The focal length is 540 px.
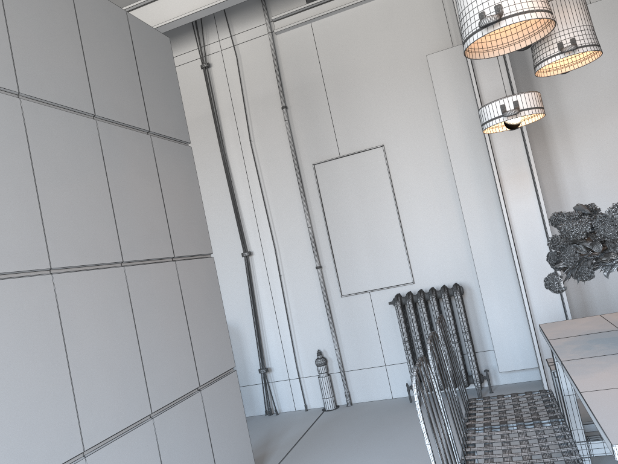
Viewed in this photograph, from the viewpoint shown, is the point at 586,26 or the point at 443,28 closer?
the point at 586,26

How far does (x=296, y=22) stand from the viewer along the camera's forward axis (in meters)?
5.30

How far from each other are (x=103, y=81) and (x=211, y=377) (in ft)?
6.34

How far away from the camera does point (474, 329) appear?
4.82 metres

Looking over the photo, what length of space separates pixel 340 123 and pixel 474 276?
6.28ft

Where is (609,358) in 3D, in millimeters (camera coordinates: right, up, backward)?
(1175, -495, -2094)

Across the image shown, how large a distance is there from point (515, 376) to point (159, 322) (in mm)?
3240

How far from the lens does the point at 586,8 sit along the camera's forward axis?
2.64 metres

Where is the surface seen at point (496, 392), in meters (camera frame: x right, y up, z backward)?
(1.60, -1.37, -4.57)

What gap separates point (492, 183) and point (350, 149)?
1358 mm

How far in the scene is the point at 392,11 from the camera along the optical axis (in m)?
5.03

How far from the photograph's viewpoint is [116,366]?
266cm

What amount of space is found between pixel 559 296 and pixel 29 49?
380 cm

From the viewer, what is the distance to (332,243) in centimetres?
521

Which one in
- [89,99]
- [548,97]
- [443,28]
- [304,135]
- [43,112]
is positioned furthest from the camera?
[304,135]

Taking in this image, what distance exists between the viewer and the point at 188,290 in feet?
11.3

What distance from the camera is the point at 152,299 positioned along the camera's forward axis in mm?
3062

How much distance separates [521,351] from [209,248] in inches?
109

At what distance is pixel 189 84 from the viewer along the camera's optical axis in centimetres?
569

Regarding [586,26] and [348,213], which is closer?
[586,26]

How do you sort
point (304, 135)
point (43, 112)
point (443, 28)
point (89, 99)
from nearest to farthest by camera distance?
point (43, 112) < point (89, 99) < point (443, 28) < point (304, 135)

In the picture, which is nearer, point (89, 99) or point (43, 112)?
point (43, 112)

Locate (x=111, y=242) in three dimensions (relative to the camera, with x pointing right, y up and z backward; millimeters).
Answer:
(-1045, -56, -2829)
